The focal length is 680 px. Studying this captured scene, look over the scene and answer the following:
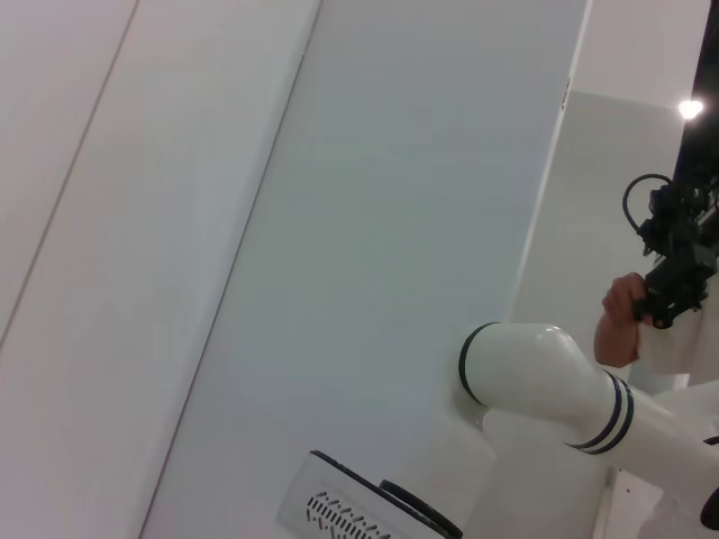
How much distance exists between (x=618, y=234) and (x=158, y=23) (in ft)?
5.441

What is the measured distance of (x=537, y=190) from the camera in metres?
0.927

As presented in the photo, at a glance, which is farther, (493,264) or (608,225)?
(608,225)

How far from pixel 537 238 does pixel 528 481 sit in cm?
70.7

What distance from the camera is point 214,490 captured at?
91.2 centimetres

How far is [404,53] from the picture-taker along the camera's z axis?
1012 millimetres

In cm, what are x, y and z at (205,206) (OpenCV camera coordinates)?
(-18.3, -8.4, 85.1)

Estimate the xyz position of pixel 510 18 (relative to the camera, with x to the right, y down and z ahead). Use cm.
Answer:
(22.9, -37.1, 100.3)

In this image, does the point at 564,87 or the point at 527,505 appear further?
the point at 527,505

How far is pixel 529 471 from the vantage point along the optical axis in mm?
1912

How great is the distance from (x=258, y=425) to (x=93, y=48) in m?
0.520

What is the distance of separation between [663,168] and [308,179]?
144.4 cm

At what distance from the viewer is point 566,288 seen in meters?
2.032

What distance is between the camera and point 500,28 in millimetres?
1000

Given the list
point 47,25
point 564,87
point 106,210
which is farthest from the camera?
point 564,87

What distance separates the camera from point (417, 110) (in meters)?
0.983

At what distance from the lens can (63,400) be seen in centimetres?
67.0

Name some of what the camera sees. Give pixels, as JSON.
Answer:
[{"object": "white arm link", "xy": [540, 376]}]
